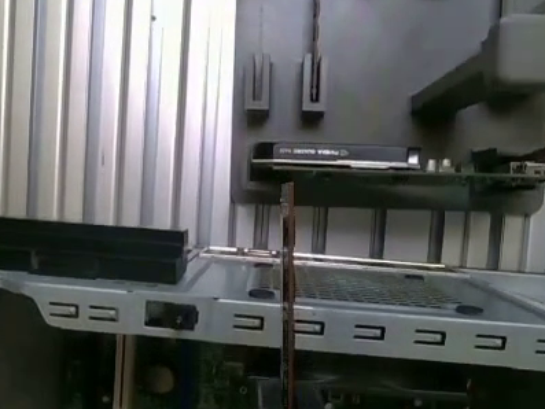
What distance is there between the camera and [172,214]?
363 mm

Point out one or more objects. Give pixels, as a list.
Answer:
- ram [287, 294]

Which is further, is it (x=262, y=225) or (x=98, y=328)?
(x=262, y=225)

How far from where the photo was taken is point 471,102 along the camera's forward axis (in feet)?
1.017

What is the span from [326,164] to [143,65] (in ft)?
0.503

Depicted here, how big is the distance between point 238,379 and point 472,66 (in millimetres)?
235

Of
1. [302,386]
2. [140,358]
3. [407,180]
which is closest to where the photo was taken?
[302,386]

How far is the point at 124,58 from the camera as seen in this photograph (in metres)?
0.362

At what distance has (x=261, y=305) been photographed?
195 millimetres

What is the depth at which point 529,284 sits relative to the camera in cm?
36.1

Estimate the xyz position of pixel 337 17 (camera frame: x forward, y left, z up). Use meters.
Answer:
(0.359, -0.041, 0.121)

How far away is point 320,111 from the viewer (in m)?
0.343

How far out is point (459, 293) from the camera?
0.254 m

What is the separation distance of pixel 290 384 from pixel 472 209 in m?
0.253

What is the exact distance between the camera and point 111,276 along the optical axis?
0.694ft

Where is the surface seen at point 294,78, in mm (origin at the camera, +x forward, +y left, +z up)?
(359, -14, 82)

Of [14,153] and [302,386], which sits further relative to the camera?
[14,153]

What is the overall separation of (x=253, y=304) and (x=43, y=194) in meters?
0.227
